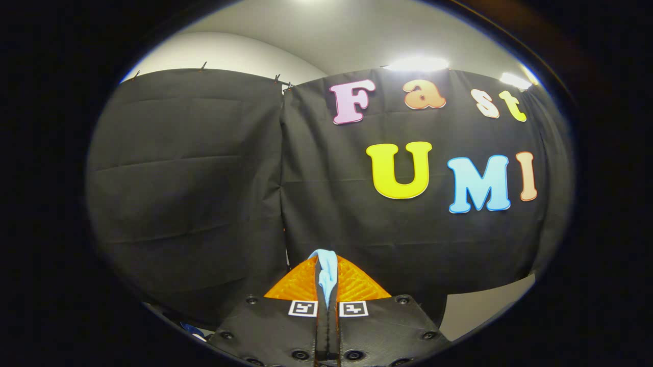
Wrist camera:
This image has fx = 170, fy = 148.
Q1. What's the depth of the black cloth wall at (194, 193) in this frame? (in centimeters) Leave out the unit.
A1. 52.0

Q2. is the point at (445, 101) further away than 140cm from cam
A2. no

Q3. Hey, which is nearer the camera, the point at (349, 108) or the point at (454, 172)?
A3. point at (454, 172)

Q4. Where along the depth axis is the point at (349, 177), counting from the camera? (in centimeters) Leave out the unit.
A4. 83.9

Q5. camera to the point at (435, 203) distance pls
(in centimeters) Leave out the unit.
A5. 69.5

